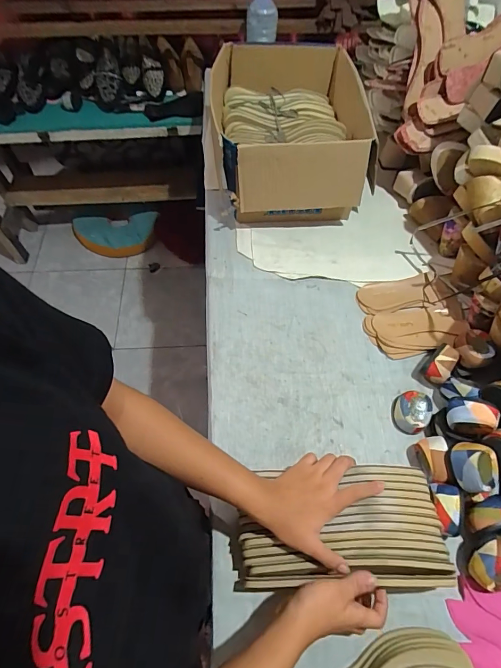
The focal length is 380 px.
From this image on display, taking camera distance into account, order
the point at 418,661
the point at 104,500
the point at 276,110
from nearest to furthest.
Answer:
the point at 104,500, the point at 418,661, the point at 276,110

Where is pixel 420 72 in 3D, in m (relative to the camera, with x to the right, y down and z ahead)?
(0.339, -0.521, 0.753)

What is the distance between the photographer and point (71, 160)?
65.42 inches

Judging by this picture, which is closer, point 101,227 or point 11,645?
point 11,645

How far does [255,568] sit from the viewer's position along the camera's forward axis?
1.441 feet

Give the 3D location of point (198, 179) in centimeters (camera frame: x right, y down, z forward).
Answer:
(-21.8, -65.1, 159.4)

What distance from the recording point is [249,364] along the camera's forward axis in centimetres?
63.1

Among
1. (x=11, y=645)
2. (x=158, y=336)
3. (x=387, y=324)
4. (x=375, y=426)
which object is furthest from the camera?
(x=158, y=336)

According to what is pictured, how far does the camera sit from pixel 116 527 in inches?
8.47

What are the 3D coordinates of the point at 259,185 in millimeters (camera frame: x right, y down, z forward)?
(16, -268, 685)

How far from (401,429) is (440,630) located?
0.244 m

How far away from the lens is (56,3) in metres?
1.033

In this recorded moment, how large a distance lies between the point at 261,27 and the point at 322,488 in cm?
114.2

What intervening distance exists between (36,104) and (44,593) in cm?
137.5

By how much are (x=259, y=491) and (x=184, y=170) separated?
1.523m

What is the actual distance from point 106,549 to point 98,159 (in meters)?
1.844

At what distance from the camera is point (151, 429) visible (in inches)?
15.43

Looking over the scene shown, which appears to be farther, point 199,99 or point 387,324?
point 199,99

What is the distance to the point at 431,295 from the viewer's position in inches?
27.20

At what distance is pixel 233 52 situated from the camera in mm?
764

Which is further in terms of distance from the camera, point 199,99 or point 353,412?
point 199,99

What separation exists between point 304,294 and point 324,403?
0.695 ft

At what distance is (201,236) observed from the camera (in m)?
1.620
